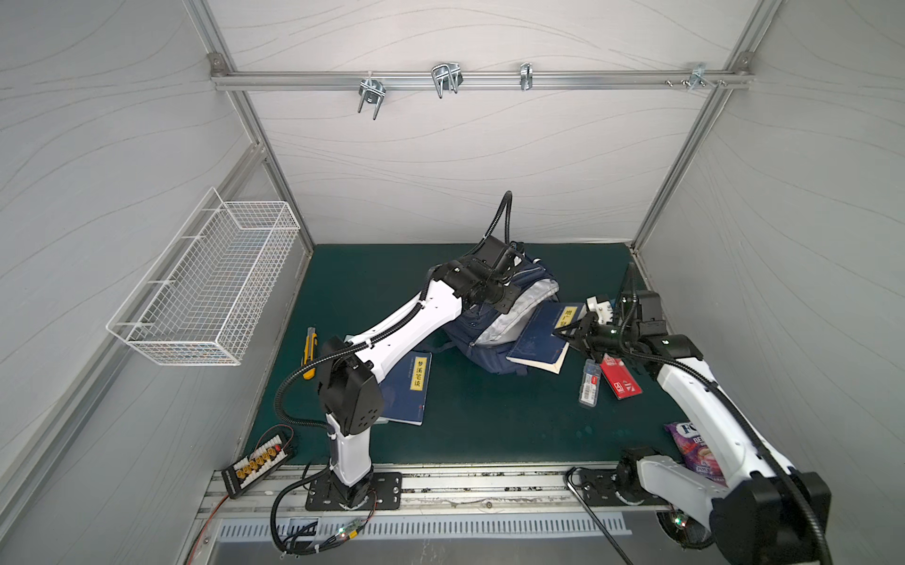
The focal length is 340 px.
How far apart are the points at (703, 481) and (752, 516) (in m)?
0.15
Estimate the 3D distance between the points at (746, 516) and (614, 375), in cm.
49.3
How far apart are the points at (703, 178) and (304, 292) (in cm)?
124.4
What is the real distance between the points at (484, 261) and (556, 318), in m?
0.30
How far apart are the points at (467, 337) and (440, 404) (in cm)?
19.1
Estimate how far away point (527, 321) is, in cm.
86.4
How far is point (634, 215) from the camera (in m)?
1.18
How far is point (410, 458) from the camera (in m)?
0.79
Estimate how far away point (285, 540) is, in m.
0.69
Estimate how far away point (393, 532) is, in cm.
71.1
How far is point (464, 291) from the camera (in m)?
0.55
